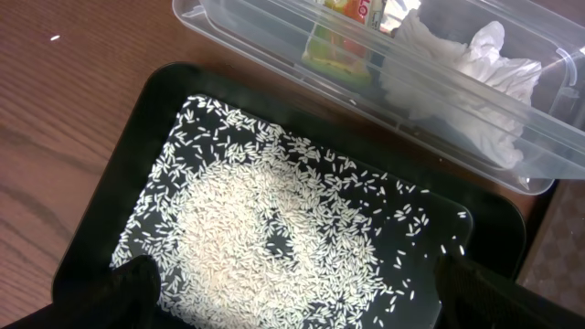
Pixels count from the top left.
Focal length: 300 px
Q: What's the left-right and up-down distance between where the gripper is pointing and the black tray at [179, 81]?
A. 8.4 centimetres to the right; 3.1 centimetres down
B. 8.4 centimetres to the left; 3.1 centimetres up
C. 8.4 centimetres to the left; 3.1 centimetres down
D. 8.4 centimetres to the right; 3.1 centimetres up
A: B.
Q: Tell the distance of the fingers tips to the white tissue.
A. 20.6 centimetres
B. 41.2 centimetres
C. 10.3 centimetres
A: A.
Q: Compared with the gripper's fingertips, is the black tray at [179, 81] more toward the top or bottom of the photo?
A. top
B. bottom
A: A.
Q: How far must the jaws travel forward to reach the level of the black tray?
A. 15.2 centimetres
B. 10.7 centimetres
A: A.
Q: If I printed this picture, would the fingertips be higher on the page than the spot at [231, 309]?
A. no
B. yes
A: B.
